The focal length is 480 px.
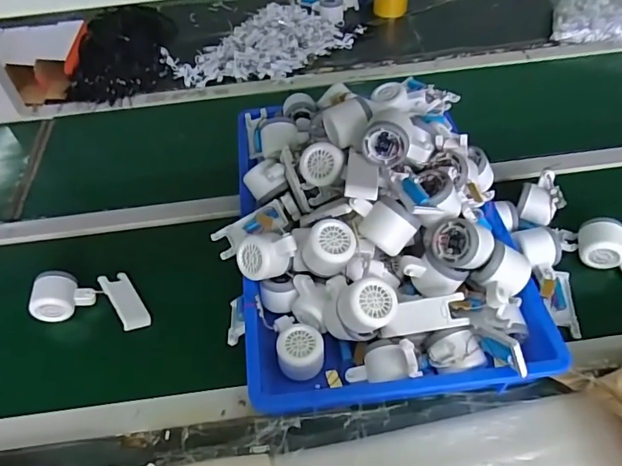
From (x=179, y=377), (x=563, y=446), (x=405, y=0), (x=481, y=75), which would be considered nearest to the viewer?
(x=563, y=446)

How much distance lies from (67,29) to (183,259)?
716 mm

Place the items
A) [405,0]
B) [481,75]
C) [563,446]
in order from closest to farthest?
1. [563,446]
2. [481,75]
3. [405,0]

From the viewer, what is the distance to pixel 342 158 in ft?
2.013

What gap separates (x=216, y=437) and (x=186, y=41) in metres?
0.948

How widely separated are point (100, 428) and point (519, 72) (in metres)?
1.074

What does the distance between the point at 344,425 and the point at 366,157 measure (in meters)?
0.329

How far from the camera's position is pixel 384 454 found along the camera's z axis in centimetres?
54.9

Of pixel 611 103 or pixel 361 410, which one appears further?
pixel 611 103

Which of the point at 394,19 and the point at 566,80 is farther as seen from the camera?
the point at 394,19

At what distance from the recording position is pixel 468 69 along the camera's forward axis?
1060mm

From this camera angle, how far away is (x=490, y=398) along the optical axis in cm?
59.1

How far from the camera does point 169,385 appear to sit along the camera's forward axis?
2.513ft

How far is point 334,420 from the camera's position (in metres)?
0.584

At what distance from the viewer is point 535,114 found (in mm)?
1141

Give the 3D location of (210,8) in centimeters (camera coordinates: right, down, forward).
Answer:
(-27.2, -60.5, 128.2)

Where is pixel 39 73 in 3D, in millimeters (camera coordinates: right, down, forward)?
(-599, -351, 1038)

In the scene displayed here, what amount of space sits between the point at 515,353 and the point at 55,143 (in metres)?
0.892

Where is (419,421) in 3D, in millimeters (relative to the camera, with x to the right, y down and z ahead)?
(128, 224, 573)

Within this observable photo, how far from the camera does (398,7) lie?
1198 mm

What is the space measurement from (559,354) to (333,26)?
2.989ft

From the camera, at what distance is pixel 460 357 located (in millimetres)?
534
